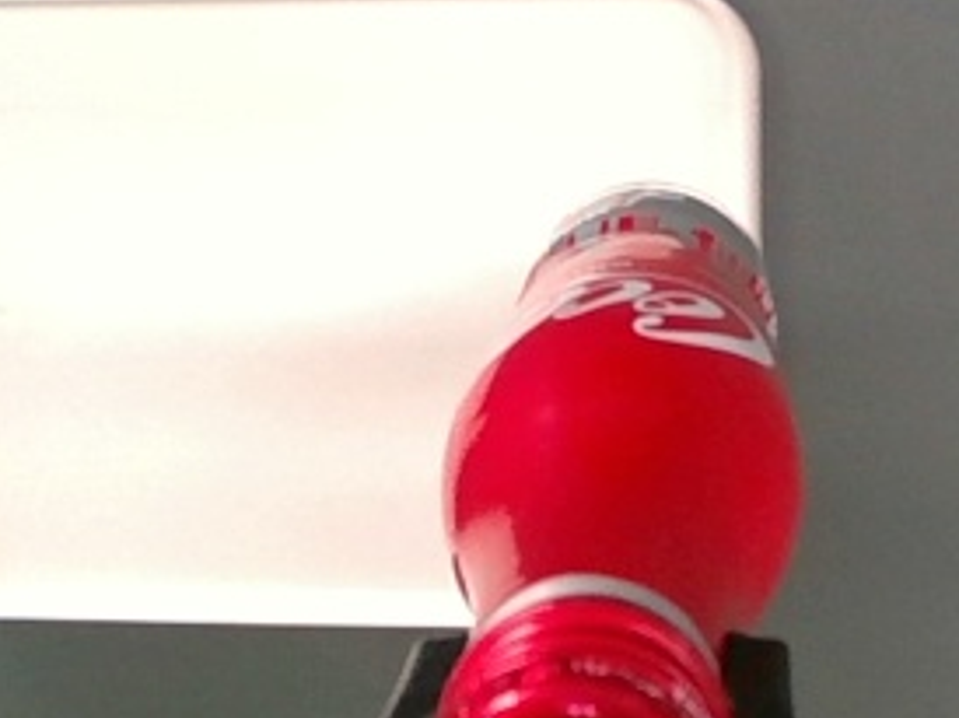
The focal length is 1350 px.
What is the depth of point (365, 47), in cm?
51.3
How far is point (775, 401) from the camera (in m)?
0.195
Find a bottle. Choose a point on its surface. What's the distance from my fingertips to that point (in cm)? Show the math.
Where the fingertips would meet: pixel (582, 714), depth ≈ 15.5 cm
Bottle: pixel (624, 450), depth ≈ 16.8 cm
Ahead = object depth - fingertip depth = 16.8 - 15.5 = 1.3 cm
Right of the fingertips ≈ 0.4 cm
Down from the fingertips ≈ -2.8 cm
Distance = √(ahead² + right² + down²) = √(1.3² + 0.4² + (-2.8)²) = 3.1 cm
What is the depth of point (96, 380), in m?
0.554
